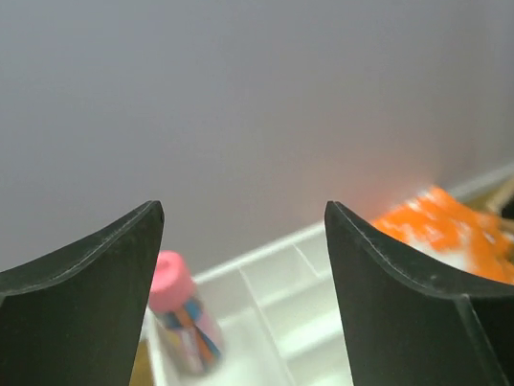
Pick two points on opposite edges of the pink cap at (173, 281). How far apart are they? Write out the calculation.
Actual span: about 4.5 cm
Endpoints: (167, 311), (180, 255)
Apparent span = sqrt((180 - 167)^2 + (311 - 255)^2) = 57 px
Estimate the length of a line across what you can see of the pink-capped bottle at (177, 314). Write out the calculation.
Actual span: about 3.7 cm
Endpoints: (160, 324), (201, 302)
Apparent span = sqrt((201 - 160)^2 + (324 - 302)^2) = 47 px
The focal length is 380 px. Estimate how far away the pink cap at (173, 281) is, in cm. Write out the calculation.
Depth = focal length * actual span / apparent span = 380 * 4.5 / 57 = 30.0 cm
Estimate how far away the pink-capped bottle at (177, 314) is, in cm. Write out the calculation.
Depth = focal length * actual span / apparent span = 380 * 3.7 / 47 = 29.9 cm
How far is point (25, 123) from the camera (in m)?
0.484
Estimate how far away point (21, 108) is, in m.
0.476
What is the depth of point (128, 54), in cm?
49.1
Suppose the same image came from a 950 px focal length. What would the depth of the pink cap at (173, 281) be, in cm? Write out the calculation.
Depth = focal length * actual span / apparent span = 950 * 4.5 / 57 = 75.0 cm
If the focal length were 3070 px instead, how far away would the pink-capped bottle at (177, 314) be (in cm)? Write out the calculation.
Depth = focal length * actual span / apparent span = 3070 * 3.7 / 47 = 241.7 cm
